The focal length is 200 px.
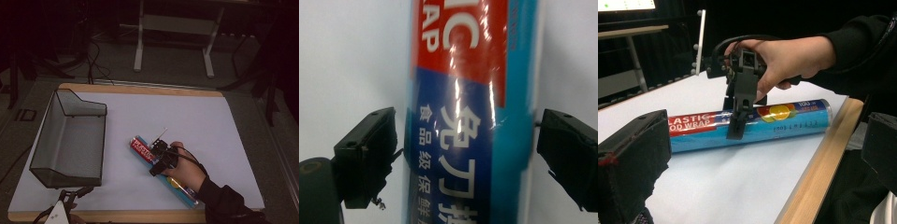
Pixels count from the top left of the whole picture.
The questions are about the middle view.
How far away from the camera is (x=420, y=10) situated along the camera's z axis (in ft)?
0.26

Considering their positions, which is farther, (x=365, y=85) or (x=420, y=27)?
(x=365, y=85)

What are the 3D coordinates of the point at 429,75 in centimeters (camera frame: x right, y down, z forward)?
(-0.7, -1.4, 7.6)

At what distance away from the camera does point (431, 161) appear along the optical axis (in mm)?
76

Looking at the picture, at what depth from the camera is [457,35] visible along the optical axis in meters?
0.07

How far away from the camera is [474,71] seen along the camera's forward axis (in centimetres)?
7.0

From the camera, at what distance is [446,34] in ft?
0.24

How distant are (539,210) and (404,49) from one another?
137 mm

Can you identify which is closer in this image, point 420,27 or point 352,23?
point 420,27

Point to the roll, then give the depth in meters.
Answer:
(473, 112), 0.071 meters

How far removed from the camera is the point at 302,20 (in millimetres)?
129

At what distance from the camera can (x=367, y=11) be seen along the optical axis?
128 millimetres

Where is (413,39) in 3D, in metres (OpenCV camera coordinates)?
(-0.014, -0.029, 0.082)

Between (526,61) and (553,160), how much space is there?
4.4cm

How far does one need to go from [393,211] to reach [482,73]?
11.5 centimetres

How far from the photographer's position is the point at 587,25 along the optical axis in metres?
0.13

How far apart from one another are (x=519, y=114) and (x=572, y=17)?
0.10 m
